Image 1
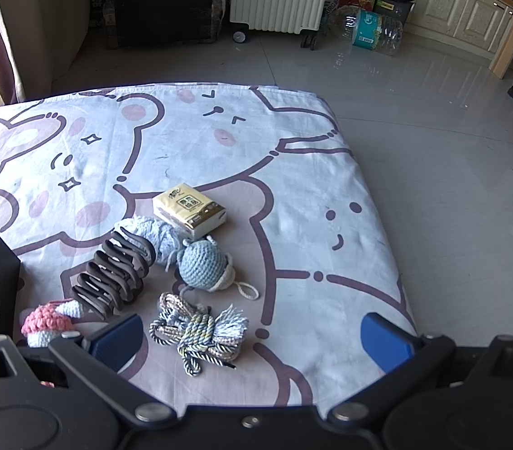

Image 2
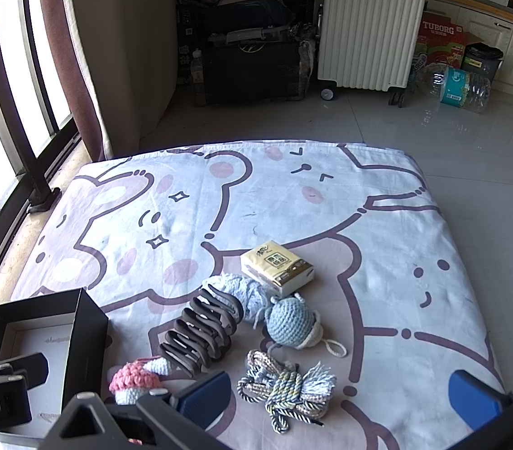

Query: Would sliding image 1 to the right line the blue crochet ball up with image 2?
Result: yes
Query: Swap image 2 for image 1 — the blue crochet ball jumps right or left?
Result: left
